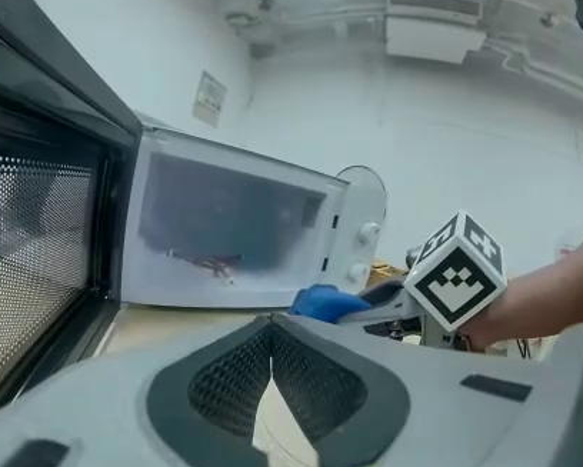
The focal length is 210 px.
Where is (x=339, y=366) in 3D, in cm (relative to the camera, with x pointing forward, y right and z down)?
(6.7, 1.7, 4.4)

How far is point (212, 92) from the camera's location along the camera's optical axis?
78.93 inches

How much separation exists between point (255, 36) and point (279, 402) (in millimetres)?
3327

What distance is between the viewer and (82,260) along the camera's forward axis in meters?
0.14

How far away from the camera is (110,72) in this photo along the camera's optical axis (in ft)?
3.28

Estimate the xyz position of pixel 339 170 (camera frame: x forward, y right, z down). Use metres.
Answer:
(2.284, 0.532, -0.676)

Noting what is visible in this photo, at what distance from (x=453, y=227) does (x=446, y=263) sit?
0.124 ft

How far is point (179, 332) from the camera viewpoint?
0.825ft

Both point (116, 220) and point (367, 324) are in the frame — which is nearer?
point (116, 220)

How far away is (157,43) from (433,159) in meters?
2.84

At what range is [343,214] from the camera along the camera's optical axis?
383mm

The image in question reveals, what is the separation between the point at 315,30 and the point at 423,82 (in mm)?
1431

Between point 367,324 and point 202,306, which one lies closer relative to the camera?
point 367,324

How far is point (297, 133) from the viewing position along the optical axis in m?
2.41

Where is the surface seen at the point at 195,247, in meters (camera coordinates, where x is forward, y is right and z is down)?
(0.462, -0.218, 0.036)

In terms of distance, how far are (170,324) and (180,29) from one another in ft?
8.07

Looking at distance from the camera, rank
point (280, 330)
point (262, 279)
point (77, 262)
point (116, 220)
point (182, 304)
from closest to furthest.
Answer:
point (280, 330) < point (77, 262) < point (116, 220) < point (182, 304) < point (262, 279)

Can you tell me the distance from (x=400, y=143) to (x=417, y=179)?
409 millimetres

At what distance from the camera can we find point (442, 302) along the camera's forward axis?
0.17 m

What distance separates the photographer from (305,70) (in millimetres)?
2307

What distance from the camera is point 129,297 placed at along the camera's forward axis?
0.24 metres

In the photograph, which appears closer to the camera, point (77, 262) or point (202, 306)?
point (77, 262)

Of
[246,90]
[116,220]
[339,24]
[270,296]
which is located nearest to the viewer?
[116,220]
